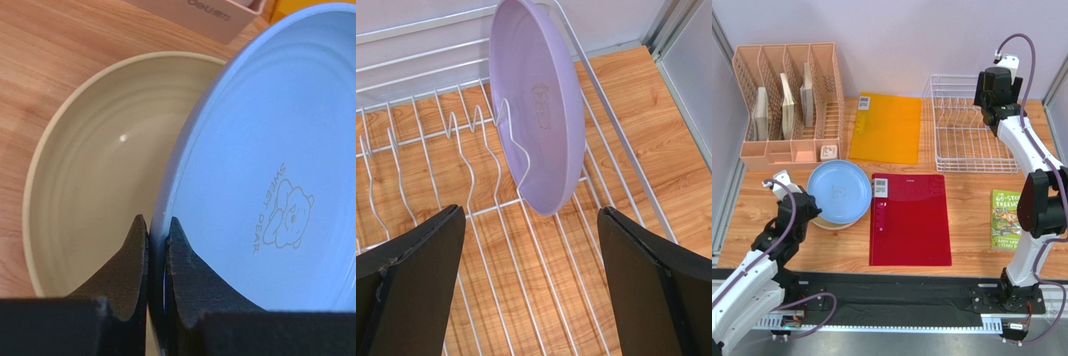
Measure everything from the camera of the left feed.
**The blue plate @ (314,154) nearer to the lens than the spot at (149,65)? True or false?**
True.

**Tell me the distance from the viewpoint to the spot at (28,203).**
The camera is 20 centimetres from the spot at (28,203).

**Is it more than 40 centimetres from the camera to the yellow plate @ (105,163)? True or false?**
False.

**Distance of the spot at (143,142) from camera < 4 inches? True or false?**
False.

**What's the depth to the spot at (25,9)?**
24 centimetres, roughly.

